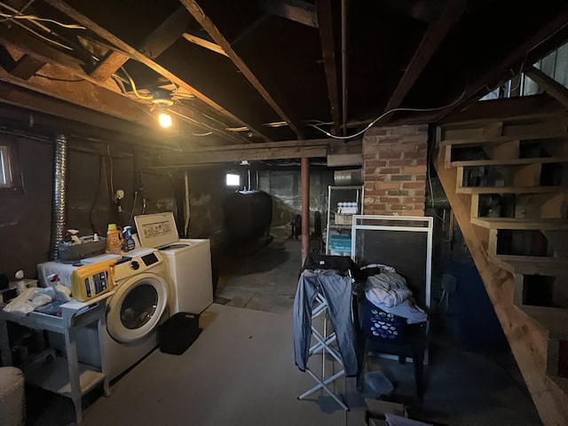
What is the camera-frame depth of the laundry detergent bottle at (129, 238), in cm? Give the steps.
Edge pixels: (127, 225), (130, 250)
True size across the line of sight ≈ 24.8 cm
Apparent size = sqrt((130 - 127)^2 + (250 - 225)^2) = 25 px
Focal length ≈ 250 px
Distance = focal length * true size / apparent size = 250 * 24.8 / 25 = 248.0 cm
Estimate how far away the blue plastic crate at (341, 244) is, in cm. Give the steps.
Edge pixels: (329, 243), (351, 243)
True size across the line of sight ≈ 32.2 cm
Apparent size = 351 - 329 = 22 px
Distance = focal length * true size / apparent size = 250 * 32.2 / 22 = 365.9 cm
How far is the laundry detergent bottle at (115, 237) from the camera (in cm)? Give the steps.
Edge pixels: (114, 223), (114, 254)
True size across the line of sight ≈ 29.0 cm
Apparent size = 254 - 223 = 31 px
Distance = focal length * true size / apparent size = 250 * 29.0 / 31 = 233.9 cm
